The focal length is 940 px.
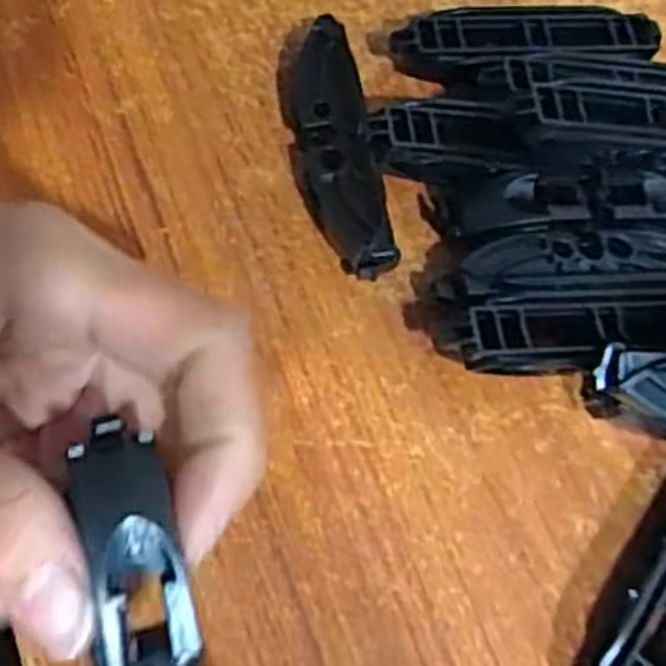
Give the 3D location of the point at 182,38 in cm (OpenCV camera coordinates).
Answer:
(-4.6, -9.0, 27.6)

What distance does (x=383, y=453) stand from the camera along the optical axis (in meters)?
0.25

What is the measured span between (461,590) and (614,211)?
0.352 ft

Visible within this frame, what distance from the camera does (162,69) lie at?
0.27 metres

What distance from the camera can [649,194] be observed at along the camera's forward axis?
0.890ft

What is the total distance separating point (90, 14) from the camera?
0.891 feet

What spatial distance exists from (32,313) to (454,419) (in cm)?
13.2

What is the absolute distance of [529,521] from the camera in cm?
25.3

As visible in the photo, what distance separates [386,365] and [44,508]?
0.12 metres

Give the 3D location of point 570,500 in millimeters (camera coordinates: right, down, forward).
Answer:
(57, 40, 257)

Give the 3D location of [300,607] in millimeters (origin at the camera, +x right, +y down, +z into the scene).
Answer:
(-9, 63, 234)

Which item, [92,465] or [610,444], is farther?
[610,444]

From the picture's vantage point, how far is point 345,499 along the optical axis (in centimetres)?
24.4

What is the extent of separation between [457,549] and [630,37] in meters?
0.16

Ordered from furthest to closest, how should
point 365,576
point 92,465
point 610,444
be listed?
point 610,444 → point 365,576 → point 92,465

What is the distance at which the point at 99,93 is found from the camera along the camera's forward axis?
264mm

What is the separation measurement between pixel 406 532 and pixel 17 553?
0.11 metres

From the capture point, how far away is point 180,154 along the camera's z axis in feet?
0.86

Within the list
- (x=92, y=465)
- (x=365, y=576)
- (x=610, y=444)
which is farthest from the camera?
(x=610, y=444)

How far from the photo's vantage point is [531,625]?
24.6 centimetres

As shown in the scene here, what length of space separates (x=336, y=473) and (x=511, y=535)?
0.147ft

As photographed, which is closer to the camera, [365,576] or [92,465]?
[92,465]
